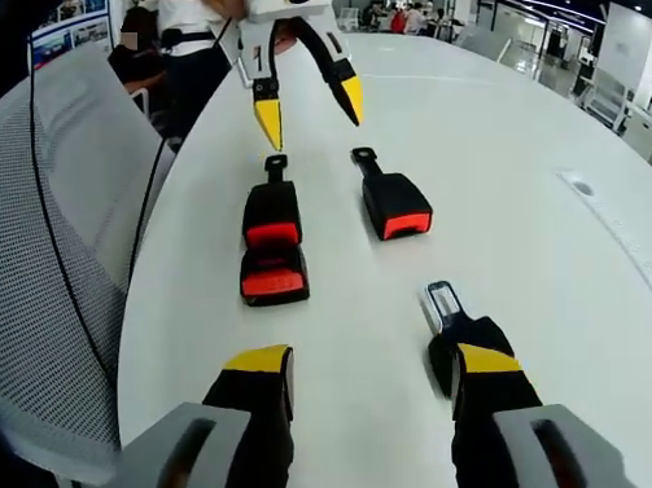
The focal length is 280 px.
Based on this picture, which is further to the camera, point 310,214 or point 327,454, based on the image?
point 310,214

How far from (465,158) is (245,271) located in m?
0.32

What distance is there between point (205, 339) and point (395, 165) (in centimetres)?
28.2

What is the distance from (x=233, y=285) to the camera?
21.8cm

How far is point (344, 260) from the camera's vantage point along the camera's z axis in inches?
9.05

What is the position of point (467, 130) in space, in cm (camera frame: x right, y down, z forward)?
(23.6, -19.5, 39.4)

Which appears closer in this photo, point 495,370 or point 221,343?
point 495,370

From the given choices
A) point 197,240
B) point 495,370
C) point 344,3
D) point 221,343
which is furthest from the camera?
point 344,3

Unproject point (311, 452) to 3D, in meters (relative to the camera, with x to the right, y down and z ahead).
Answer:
(-0.013, 0.127, 0.132)

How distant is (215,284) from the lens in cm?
22.0

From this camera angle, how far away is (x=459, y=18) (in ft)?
12.50

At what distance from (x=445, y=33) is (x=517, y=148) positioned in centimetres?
501.6

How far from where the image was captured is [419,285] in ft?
0.68

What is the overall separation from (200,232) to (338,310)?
164 millimetres

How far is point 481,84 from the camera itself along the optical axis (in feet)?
2.00

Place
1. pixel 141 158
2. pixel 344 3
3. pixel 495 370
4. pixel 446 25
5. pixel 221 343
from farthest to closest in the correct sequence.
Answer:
pixel 344 3 > pixel 446 25 > pixel 141 158 > pixel 221 343 > pixel 495 370

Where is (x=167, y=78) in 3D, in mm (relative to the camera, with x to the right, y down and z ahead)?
(-711, -689, 880)

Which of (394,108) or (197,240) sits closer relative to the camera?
(197,240)

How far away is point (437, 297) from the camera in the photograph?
0.645 ft

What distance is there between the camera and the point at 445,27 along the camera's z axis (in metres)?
3.42

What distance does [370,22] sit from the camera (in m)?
4.09

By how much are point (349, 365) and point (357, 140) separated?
0.996ft
